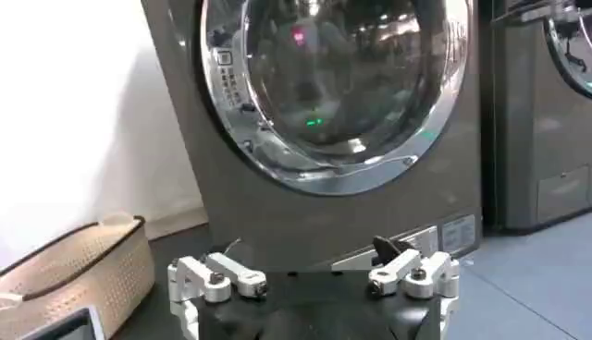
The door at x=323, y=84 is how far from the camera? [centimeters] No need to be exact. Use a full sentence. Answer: Measured from the camera, the door at x=323, y=84 is 63 cm away.
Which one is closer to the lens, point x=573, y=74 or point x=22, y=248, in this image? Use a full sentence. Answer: Of the two, point x=573, y=74 and point x=22, y=248, the one nearest the camera is point x=573, y=74.
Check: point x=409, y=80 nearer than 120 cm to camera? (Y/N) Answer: Y
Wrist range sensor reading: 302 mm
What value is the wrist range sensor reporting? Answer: The wrist range sensor is reporting 302 mm.
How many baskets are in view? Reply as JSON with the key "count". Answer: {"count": 1}
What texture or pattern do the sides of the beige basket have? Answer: Small perforated holes
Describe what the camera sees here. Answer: A dark grey front-loading laundry machine with a round glass door stands in the middle, with part of another machine to its right. A beige basket sits on the floor at the left, near a white wall. White and black gripper parts show at the bottom of the view.
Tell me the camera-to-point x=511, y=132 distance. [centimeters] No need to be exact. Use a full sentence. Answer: The camera is separated from point x=511, y=132 by 77 cm.
